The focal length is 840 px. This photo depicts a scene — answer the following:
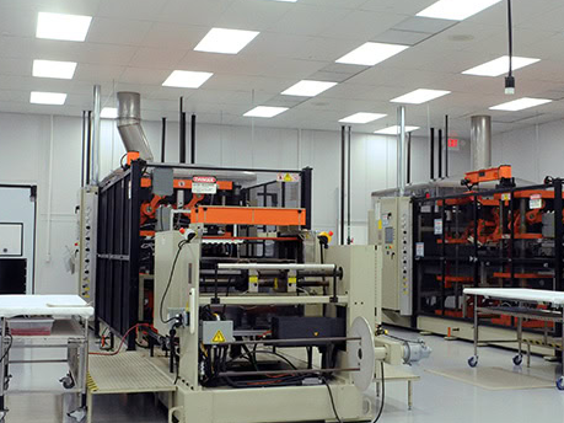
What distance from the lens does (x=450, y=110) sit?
1373cm

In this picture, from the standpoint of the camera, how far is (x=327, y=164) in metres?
16.2

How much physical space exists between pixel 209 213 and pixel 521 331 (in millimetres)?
4130

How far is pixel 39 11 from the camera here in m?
8.62

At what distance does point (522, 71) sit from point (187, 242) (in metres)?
6.79

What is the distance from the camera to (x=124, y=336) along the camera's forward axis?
25.1 ft

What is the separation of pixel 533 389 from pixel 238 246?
314 cm

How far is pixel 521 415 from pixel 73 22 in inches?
239

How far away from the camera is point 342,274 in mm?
6015

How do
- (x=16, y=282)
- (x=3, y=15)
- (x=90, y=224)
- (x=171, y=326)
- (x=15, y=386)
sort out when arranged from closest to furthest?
(x=171, y=326) → (x=15, y=386) → (x=3, y=15) → (x=90, y=224) → (x=16, y=282)

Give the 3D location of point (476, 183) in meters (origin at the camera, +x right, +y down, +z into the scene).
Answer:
(2.70, -0.38, 11.50)

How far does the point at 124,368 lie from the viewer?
6520 mm

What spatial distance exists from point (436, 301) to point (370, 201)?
4.67 m

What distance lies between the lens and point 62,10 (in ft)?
28.0

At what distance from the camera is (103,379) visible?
5991 mm

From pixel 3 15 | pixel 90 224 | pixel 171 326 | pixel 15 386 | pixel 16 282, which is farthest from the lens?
pixel 16 282

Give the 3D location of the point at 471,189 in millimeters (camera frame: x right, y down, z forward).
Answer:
(2573, -292, 11232)

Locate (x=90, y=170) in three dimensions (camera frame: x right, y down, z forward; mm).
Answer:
(-2810, -610, 12535)

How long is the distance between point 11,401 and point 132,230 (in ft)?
5.60

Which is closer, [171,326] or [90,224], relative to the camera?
[171,326]

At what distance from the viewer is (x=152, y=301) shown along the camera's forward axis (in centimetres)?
795

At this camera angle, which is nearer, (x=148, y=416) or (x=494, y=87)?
(x=148, y=416)

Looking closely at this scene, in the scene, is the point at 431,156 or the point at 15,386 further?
the point at 431,156
